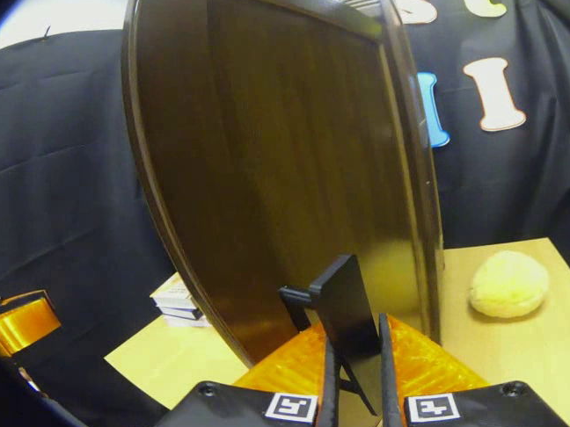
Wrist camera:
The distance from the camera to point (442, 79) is 66.1 centimeters.
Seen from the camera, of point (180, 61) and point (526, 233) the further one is point (526, 233).
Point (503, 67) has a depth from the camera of 57.8 centimeters.
